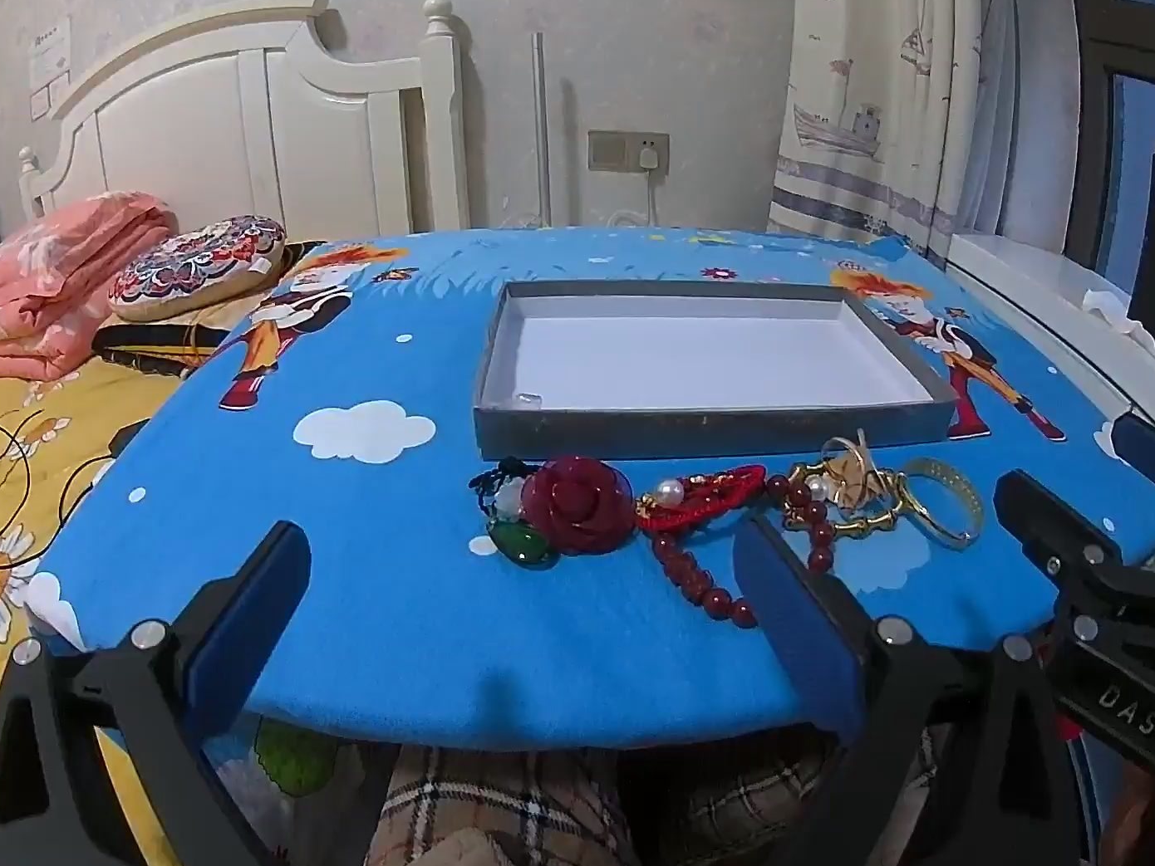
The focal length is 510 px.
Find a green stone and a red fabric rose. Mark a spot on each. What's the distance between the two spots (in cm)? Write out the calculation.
Green stone: at (517, 541), depth ~ 20.7 cm
Red fabric rose: at (577, 501), depth ~ 20.4 cm
Offset across the image ~ 3.0 cm
Depth offset = 20.7 - 20.4 = 0.3 cm
Straight-line distance = sqrt(offset across the image**2 + depth offset**2) = sqrt(3.0**2 + 0.3**2) = 3.0 cm
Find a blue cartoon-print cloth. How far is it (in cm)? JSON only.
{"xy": [332, 418], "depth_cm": 30.2}
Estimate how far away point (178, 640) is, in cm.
6.2
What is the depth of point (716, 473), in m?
0.238
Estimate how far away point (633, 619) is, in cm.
17.8
